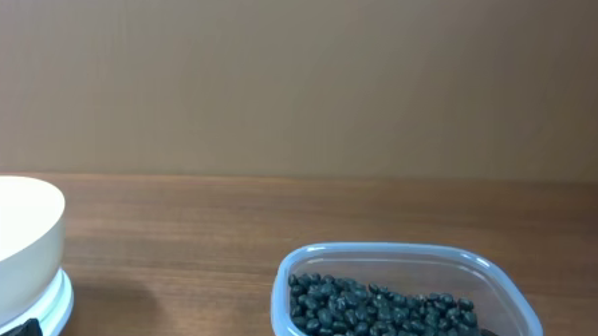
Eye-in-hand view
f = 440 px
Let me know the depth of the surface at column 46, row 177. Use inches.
24.2 inches
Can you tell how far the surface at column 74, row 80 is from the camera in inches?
23.1 inches
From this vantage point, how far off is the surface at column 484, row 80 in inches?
23.4 inches
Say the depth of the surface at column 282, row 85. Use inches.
23.3 inches
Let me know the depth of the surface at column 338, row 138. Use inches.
24.5 inches
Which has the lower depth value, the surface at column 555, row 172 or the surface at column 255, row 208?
the surface at column 255, row 208
